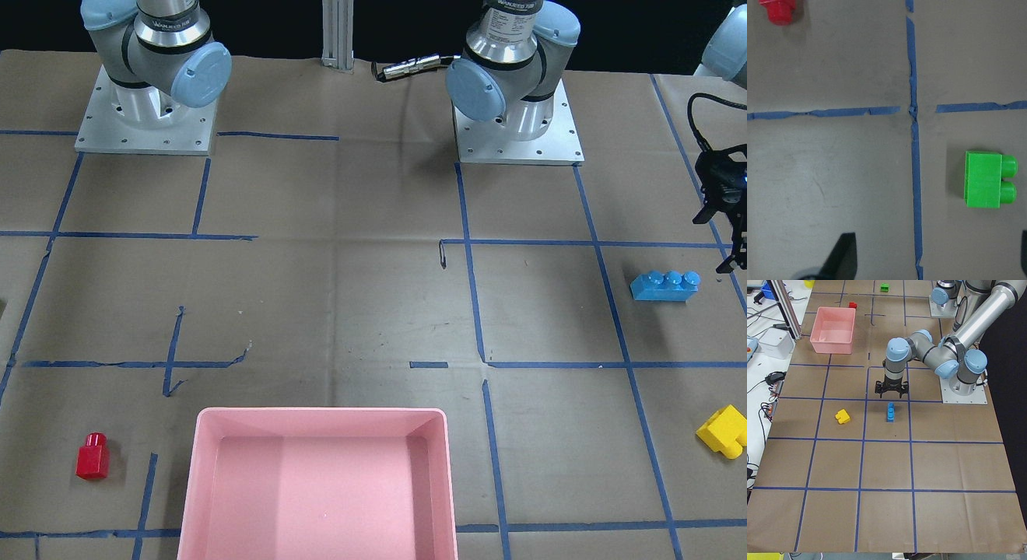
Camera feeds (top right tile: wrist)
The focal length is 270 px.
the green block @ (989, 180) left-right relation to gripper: right
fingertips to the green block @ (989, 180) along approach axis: 6.0 in
